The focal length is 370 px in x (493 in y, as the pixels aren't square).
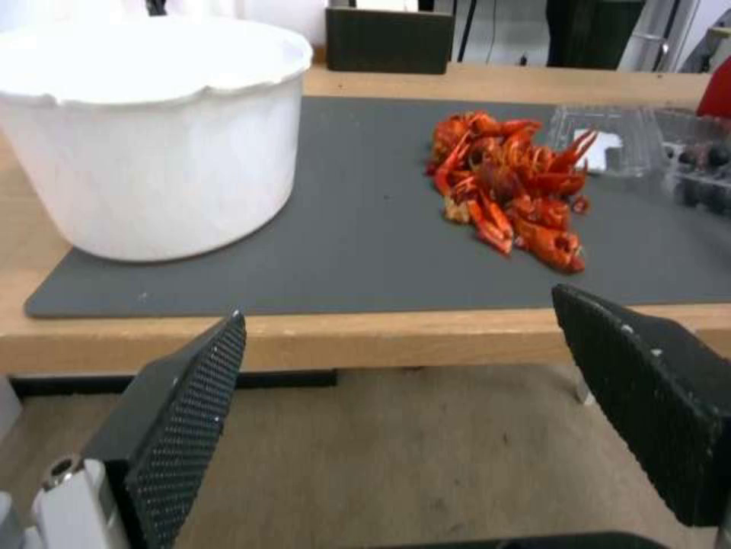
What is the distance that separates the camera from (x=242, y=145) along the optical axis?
0.235 meters

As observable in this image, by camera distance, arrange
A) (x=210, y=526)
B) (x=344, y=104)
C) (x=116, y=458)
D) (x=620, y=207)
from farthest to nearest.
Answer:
(x=210, y=526), (x=344, y=104), (x=620, y=207), (x=116, y=458)

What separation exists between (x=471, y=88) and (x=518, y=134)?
0.276 meters

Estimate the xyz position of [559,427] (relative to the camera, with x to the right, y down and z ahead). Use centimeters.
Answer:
(59.2, 34.7, 113.2)

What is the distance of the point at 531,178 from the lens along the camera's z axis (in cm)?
32.5

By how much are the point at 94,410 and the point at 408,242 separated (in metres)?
1.131

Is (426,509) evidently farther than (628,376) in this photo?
Yes

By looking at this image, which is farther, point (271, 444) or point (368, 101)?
point (271, 444)

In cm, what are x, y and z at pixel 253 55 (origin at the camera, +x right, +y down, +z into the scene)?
(-10.6, -15.7, 35.2)

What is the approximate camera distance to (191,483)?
0.083 meters

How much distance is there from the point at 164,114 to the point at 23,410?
47.67 inches

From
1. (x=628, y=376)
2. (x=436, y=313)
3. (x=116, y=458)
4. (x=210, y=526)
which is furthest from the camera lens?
(x=210, y=526)

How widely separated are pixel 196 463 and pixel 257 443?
93.2cm

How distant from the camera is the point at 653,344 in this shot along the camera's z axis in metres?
0.086

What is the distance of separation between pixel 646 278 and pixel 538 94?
430 millimetres

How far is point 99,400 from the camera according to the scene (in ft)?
3.459

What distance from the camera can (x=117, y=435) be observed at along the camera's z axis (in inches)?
2.76

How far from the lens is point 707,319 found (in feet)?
0.819

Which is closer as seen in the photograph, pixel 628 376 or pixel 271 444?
pixel 628 376

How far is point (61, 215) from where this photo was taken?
23.4cm

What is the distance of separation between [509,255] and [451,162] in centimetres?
10.9

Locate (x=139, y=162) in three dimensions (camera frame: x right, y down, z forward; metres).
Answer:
(-0.127, -0.048, 0.208)

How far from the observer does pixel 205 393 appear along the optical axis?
90 millimetres
